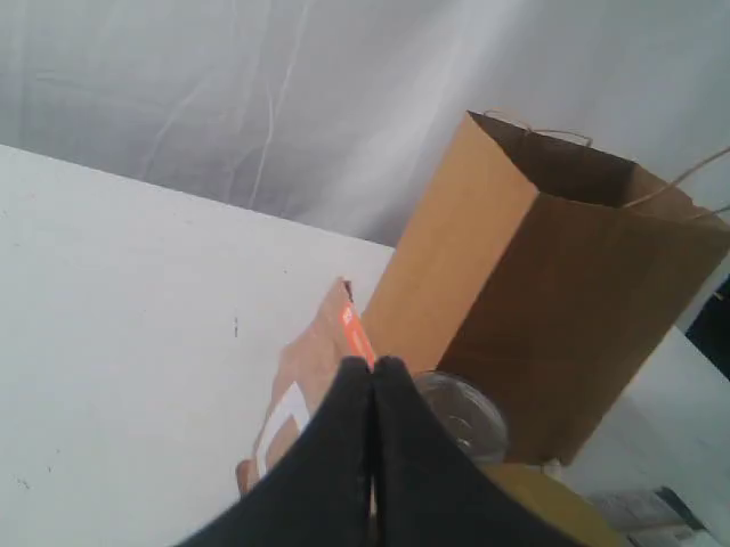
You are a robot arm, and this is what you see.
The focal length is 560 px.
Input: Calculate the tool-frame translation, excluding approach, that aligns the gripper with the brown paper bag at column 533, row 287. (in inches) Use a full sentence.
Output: The alignment correction needed for the brown paper bag at column 533, row 287 in the tool frame is 4.7 in right and 3.8 in down.
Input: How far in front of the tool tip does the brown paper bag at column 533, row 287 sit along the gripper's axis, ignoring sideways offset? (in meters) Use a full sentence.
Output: The forward offset of the brown paper bag at column 533, row 287 from the gripper's fingertips along the gripper's pointing direction is 0.267 m.
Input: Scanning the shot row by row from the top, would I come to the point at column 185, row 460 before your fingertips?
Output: No.
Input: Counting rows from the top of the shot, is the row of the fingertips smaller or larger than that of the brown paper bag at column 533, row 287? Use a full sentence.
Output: The row number is larger for the fingertips.
